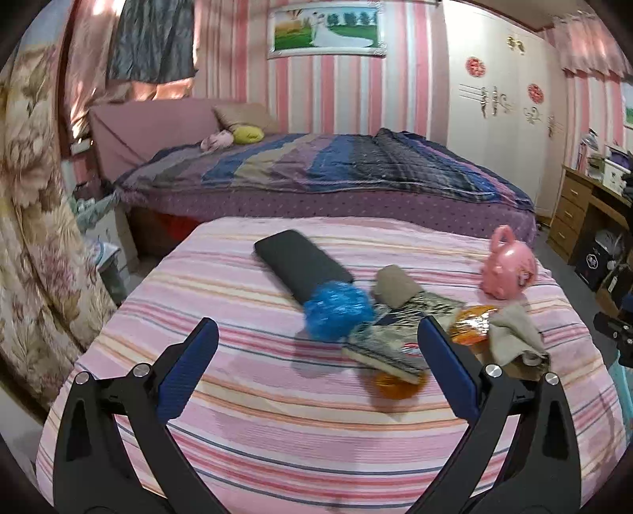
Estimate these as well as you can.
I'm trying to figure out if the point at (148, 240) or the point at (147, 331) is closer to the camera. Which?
point at (147, 331)

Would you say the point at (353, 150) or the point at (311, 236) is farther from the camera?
point at (353, 150)

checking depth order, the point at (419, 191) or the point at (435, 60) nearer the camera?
point at (419, 191)

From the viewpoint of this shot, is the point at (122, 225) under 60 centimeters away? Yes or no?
No.

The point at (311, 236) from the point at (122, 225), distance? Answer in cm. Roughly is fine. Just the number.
124

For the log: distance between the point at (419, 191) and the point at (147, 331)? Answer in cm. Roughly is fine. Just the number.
84

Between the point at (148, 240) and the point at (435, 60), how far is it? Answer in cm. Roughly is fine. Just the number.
304

